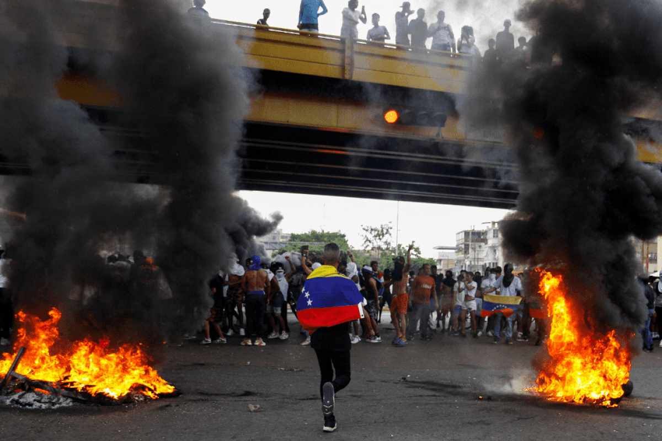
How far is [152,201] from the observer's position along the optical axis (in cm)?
599

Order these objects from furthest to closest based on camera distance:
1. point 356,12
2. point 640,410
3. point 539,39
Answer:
point 356,12 → point 539,39 → point 640,410

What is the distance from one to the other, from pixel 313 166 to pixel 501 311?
6.52 meters

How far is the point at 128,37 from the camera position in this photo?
20.6 ft

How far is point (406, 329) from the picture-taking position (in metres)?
12.5

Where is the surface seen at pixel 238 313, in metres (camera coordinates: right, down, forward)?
(-2.07, 2.08, 11.80)

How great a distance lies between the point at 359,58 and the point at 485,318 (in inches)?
408

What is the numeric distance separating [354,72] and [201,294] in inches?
246

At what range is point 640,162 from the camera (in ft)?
19.0

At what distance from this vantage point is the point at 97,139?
5.79 m

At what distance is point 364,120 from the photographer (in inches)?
447

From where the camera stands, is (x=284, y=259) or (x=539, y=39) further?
(x=284, y=259)

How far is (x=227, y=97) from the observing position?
22.4ft

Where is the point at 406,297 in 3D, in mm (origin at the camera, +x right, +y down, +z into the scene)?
(1494, 1527, 10508)

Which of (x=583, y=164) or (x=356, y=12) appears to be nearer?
(x=583, y=164)

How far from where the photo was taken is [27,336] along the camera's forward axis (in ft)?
17.8

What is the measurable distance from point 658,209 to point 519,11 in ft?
9.04

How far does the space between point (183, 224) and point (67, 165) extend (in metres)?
1.35

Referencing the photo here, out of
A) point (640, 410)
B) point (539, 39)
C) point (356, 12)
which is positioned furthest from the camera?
point (356, 12)

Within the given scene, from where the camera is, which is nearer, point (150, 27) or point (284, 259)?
point (150, 27)

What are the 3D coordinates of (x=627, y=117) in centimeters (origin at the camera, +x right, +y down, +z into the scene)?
(340, -119, 608)

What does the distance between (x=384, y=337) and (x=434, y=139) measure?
14.9 feet

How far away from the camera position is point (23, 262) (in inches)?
213
